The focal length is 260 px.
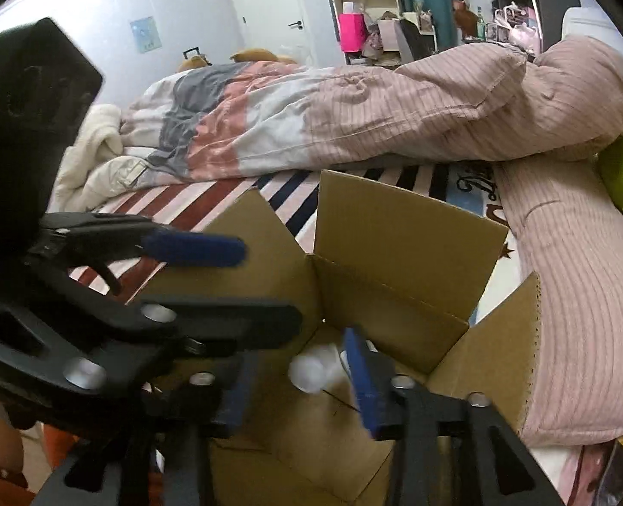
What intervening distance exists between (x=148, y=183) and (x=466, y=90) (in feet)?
2.478

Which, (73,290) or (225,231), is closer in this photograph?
(73,290)

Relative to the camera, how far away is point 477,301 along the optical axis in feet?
0.488

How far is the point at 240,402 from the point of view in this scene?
6.7 cm

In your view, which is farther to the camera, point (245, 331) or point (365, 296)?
point (365, 296)

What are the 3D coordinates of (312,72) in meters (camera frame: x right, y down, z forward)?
(0.009, -0.466, 0.567)

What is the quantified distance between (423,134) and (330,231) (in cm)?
29.2

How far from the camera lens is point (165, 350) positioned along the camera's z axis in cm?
5.8

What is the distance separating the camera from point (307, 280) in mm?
218

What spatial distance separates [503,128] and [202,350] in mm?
475

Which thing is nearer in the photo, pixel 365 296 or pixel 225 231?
pixel 225 231

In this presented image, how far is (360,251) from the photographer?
181mm

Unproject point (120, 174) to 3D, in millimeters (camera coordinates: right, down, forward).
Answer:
(-556, -241, 605)

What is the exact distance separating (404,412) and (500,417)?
33mm

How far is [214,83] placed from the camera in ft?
1.983

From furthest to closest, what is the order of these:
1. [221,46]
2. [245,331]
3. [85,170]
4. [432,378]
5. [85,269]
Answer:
[221,46], [85,170], [85,269], [432,378], [245,331]

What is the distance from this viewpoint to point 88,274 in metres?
0.419

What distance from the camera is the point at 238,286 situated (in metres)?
0.173

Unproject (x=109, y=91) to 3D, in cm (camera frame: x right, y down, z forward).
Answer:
(-172.0, -144.1, 146.1)

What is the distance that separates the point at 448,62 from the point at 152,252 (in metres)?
0.499

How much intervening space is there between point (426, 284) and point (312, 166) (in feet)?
1.253

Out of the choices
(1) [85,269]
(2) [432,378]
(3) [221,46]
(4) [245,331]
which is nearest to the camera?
(4) [245,331]

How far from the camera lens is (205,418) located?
5.7 cm
